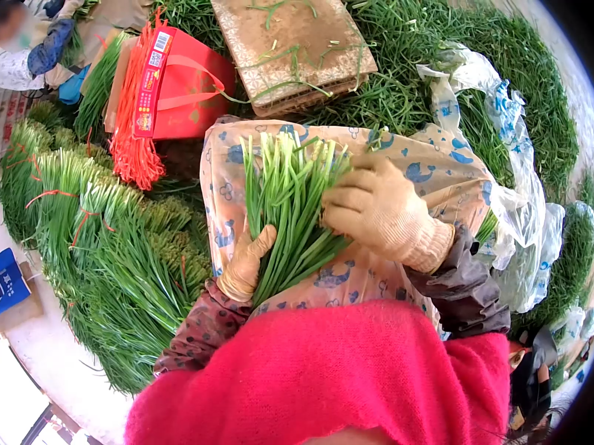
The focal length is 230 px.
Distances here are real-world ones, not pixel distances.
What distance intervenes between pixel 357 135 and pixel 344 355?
0.37 metres

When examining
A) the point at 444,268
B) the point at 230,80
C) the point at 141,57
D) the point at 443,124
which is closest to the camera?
the point at 444,268

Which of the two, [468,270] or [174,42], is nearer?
[468,270]

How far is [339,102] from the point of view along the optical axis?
0.60 meters

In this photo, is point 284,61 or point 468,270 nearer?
point 468,270

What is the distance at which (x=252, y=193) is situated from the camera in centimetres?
31.0

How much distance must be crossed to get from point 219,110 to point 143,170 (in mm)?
365

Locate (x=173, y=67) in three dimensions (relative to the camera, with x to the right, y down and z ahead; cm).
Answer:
(-26.5, -35.2, 36.6)

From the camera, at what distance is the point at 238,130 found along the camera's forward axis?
1.141 ft

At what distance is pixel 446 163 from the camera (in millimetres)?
358

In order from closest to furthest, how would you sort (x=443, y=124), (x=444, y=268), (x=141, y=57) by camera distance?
(x=444, y=268), (x=141, y=57), (x=443, y=124)

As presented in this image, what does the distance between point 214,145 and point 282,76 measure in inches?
10.83

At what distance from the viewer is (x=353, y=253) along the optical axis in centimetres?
30.0

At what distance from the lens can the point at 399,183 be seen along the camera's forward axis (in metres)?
0.21

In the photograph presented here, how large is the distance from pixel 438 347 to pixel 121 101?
2.359ft

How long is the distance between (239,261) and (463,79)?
75.0 centimetres

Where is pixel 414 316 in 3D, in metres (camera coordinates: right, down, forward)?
(0.146, 0.111, 0.232)

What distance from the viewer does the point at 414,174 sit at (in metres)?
0.39

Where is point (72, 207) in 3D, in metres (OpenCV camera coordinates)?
(-0.622, -0.045, 0.401)

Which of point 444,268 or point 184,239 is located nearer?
point 444,268

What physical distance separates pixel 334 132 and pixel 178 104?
1.157ft

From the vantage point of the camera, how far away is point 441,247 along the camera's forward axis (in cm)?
21.4

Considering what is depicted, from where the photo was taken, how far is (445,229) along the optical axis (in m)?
0.22
